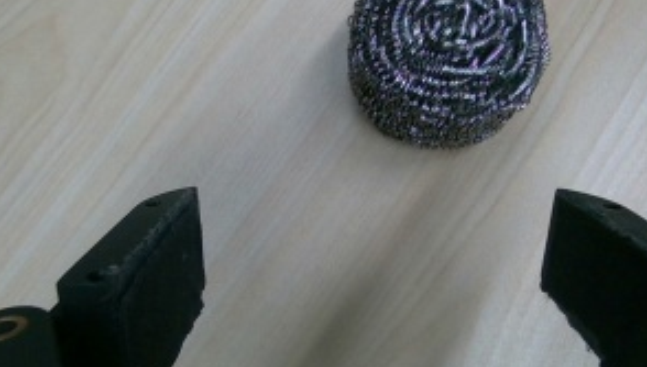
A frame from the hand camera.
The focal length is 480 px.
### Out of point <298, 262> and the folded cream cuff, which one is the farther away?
not found

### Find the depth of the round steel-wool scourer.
about 5.0 inches

